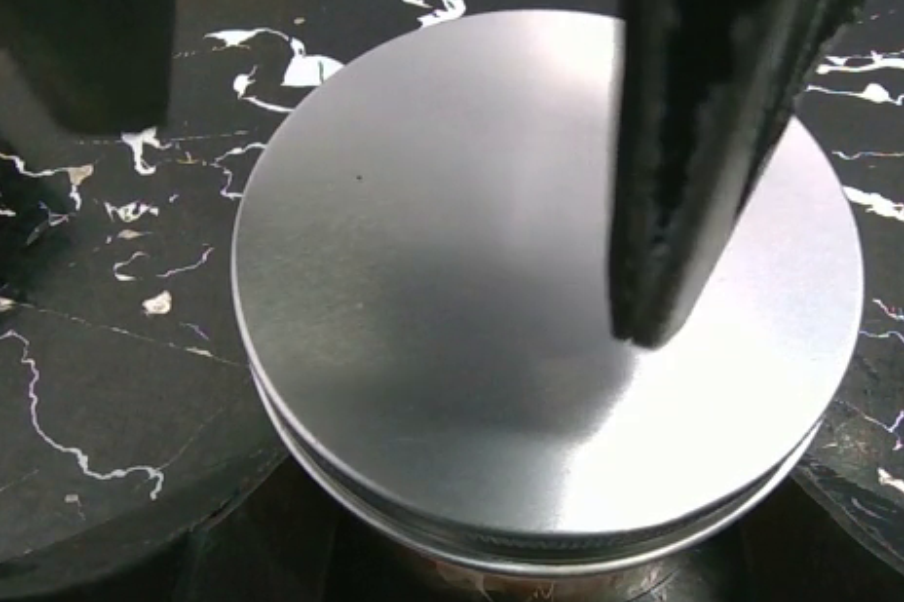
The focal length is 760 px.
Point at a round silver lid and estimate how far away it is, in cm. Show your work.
Position in the image: (439, 363)
Opposite edges: (234, 277), (862, 277)
Size in pixels = 862 - 234 = 628 px
Physical size ~ 7.9 cm
Distance from the camera = focal length * physical size / size in pixels = 760 * 7.9 / 628 = 9.6 cm
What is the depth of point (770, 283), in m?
0.10
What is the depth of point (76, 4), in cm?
7.9
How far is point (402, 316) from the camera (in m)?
0.09
